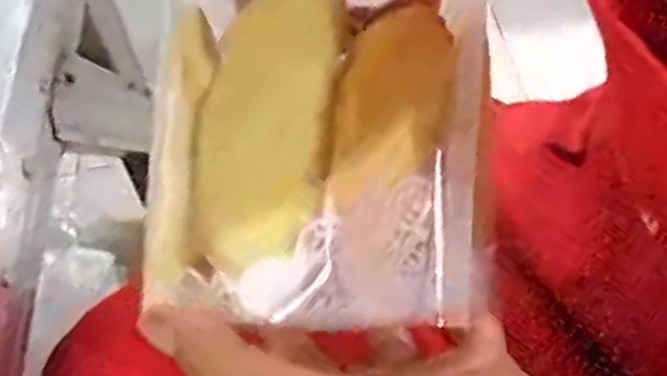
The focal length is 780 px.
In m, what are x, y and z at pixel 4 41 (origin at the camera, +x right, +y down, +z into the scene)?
(-0.230, -0.102, 0.549)

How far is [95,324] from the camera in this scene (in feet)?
1.825

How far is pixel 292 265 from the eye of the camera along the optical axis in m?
0.206

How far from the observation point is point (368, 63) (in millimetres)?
222

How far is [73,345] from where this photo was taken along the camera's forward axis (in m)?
0.545

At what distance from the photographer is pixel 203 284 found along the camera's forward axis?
21.2cm

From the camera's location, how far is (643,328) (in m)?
0.230

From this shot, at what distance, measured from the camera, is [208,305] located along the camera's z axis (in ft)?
0.685

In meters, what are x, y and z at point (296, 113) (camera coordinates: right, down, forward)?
(-0.010, -0.020, 0.215)

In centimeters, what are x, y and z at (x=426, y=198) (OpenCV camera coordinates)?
(2.7, 0.3, 23.2)

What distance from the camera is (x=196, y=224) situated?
217 millimetres

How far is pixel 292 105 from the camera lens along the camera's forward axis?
21.6 centimetres
